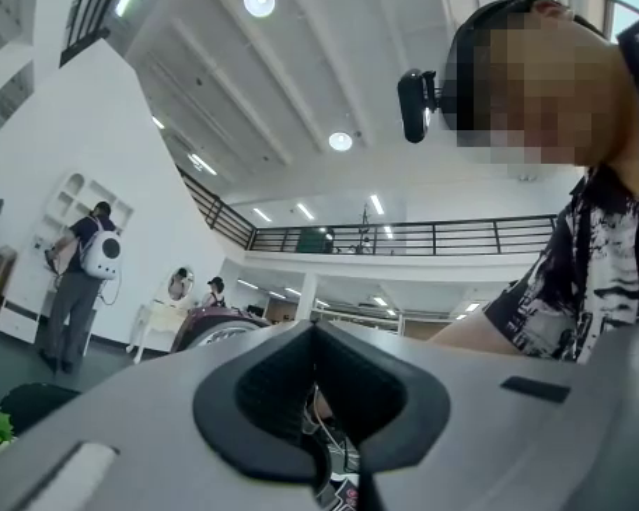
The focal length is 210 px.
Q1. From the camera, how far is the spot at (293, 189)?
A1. Somewhere near 6681 mm.

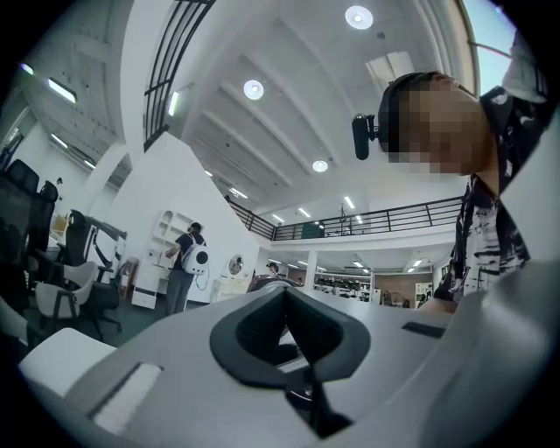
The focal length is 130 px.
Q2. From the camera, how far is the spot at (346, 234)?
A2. Somewhere near 4554 mm.

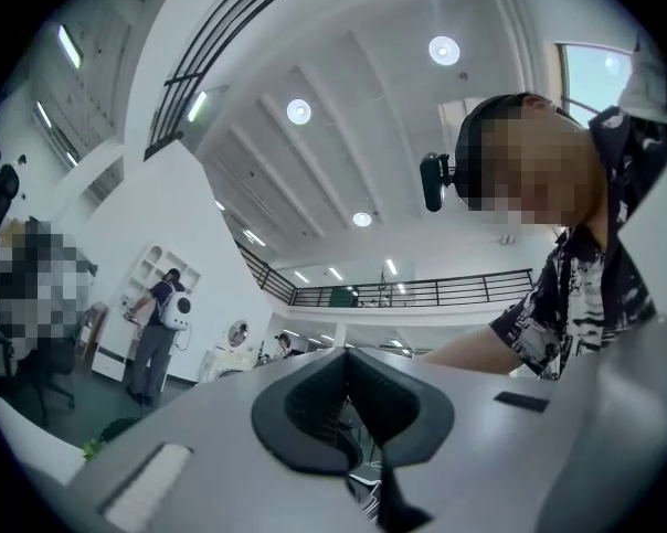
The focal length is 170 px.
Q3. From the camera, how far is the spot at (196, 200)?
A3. Somewhere near 2514 mm.

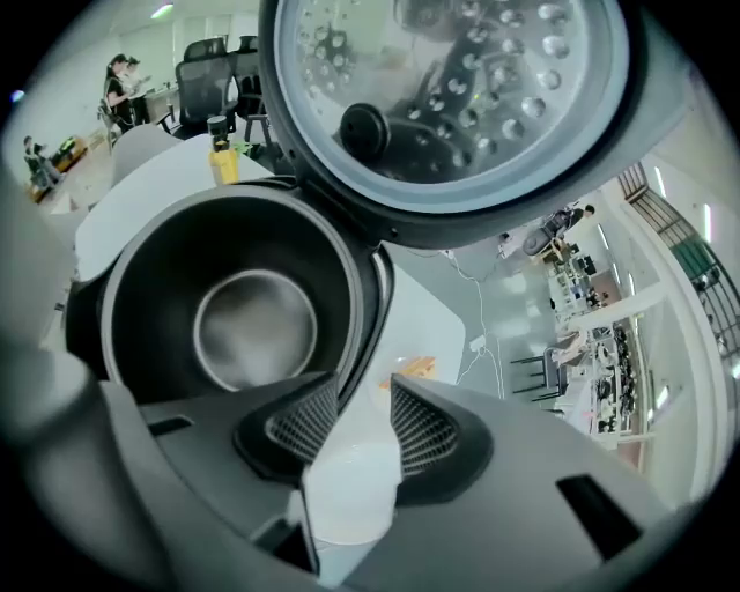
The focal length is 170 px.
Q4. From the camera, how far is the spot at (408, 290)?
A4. Somewhere near 423 mm.

